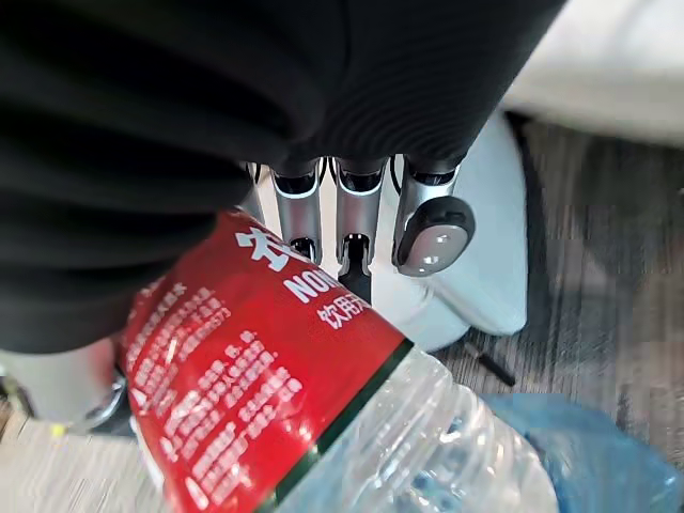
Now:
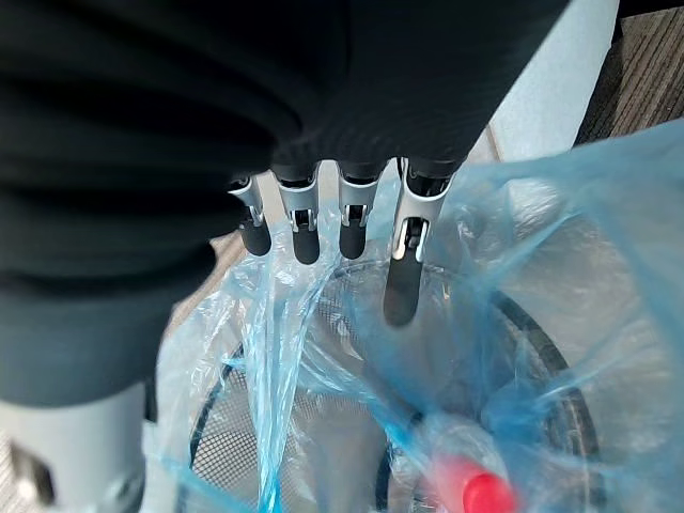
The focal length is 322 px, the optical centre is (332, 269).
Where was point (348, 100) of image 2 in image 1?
on the gripper
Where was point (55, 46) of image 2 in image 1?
on the gripper
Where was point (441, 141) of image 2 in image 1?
on the gripper
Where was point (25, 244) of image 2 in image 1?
on the gripper
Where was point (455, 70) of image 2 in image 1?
on the gripper
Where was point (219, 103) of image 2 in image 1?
on the gripper
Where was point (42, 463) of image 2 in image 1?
on the gripper
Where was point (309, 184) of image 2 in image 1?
on the gripper
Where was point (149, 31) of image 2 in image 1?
on the gripper
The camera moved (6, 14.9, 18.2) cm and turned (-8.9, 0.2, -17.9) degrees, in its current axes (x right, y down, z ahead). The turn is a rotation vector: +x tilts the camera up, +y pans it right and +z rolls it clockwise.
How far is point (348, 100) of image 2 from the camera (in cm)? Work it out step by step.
In image 1: it moves with the camera, so can't triangulate
Estimated depth ≈ 7.0 cm
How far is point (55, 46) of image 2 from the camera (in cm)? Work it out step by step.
In image 1: it moves with the camera, so can't triangulate
Estimated depth ≈ 4.1 cm
